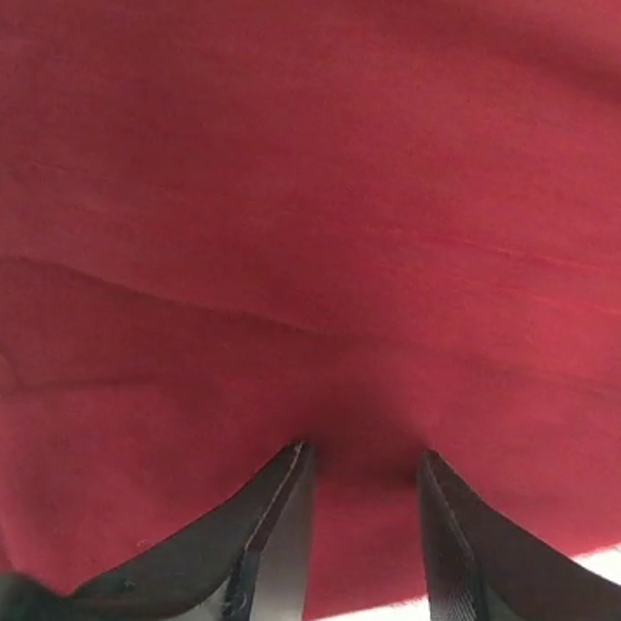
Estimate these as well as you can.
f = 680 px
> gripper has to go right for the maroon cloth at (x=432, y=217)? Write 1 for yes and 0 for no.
1
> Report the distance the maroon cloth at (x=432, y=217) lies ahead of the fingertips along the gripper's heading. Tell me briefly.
The maroon cloth at (x=432, y=217): 18 millimetres.
